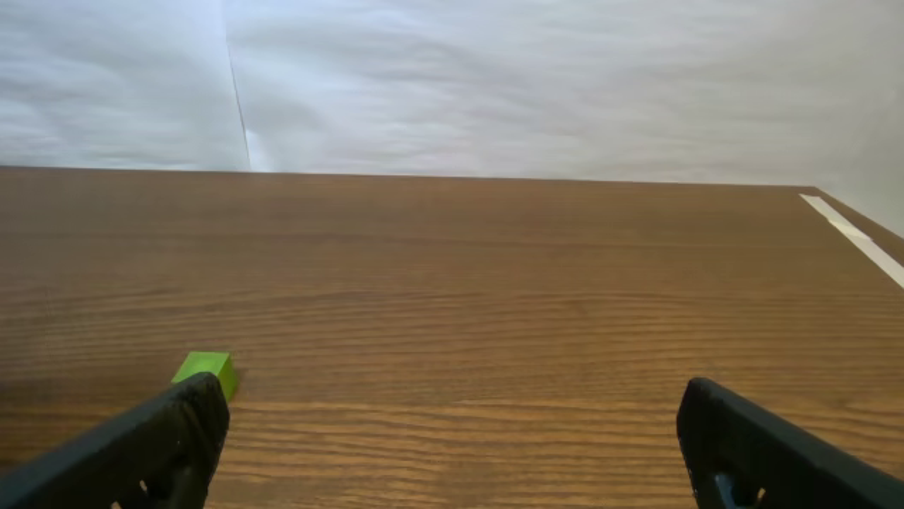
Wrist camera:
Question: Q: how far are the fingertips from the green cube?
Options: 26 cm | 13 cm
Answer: 26 cm

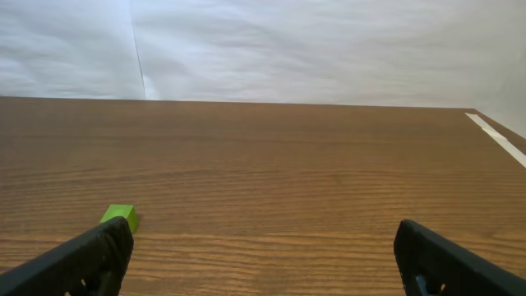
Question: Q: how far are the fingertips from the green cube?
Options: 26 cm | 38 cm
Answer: 26 cm

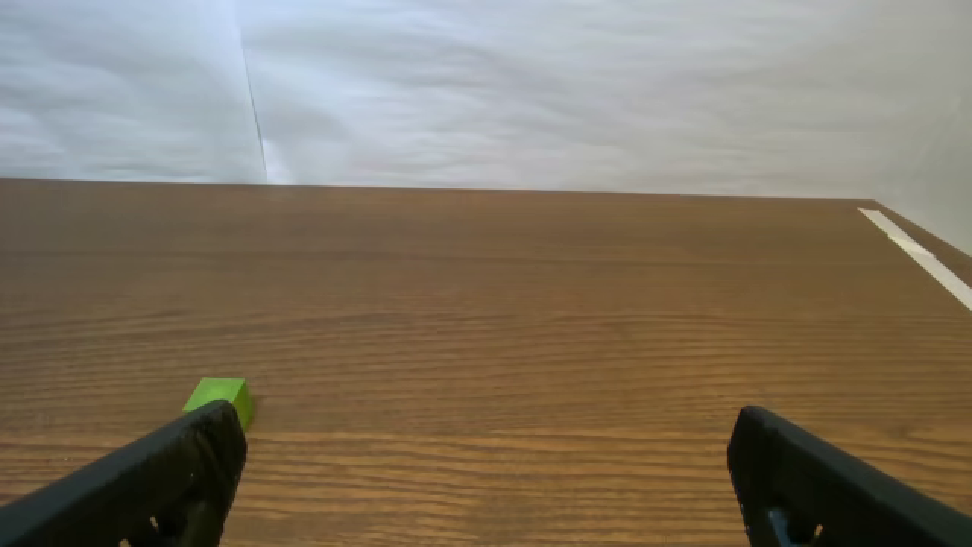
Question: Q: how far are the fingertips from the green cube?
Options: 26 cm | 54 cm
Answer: 26 cm

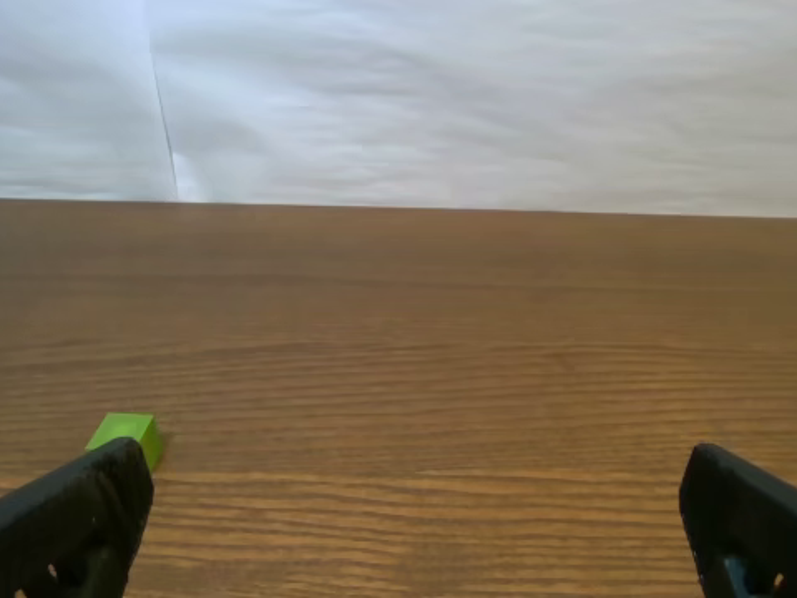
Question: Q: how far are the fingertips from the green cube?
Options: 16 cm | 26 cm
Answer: 26 cm

